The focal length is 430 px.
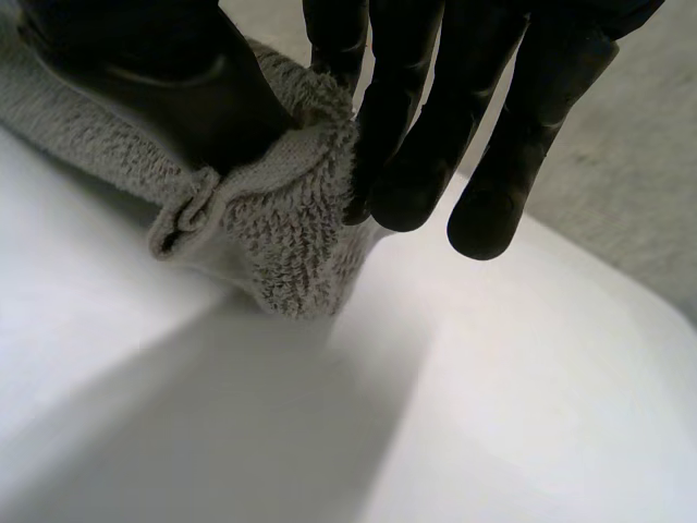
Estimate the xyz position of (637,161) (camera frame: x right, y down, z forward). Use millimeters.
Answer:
(408, -134, 592)

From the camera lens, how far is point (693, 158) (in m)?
0.568

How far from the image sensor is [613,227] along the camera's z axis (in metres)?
0.629

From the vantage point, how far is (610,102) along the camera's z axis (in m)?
0.582

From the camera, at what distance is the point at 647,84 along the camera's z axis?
561mm

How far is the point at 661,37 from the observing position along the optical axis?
54.1cm

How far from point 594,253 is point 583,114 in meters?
0.206

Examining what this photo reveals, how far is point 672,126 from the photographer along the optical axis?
22.27 inches

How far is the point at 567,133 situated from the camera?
2.006ft

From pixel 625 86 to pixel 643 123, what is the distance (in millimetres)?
56

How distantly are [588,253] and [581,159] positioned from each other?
0.457 ft

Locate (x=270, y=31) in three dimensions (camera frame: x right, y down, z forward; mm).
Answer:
(-126, -387, 727)

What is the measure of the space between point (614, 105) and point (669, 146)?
9.1 cm

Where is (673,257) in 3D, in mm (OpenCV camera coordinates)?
(474, 0, 613)

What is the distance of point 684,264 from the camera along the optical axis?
610 mm

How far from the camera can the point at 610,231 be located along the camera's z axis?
63.3 centimetres
